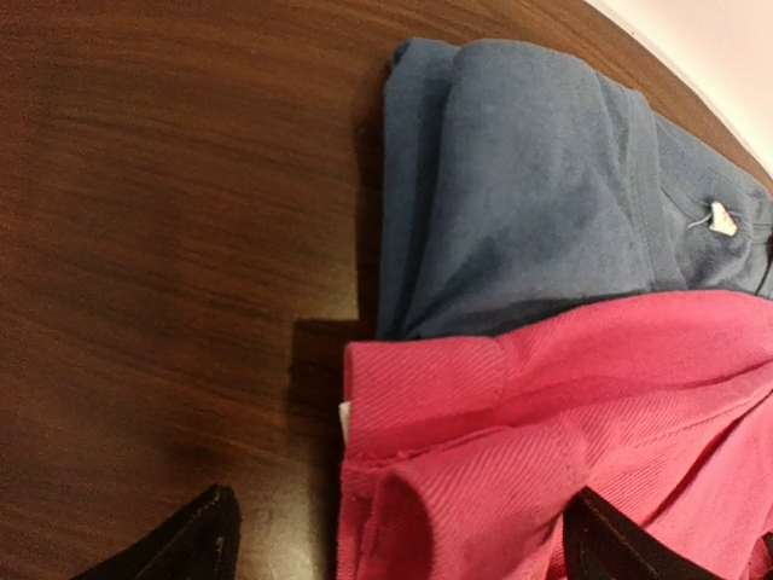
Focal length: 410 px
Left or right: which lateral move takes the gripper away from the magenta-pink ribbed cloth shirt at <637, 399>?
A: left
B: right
A
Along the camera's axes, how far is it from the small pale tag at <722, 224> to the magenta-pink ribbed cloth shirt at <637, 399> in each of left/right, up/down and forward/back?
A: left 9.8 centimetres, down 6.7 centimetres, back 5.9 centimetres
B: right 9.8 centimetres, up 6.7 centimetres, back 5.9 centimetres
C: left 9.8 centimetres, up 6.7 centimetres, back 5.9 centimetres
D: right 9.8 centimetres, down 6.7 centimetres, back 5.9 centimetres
A
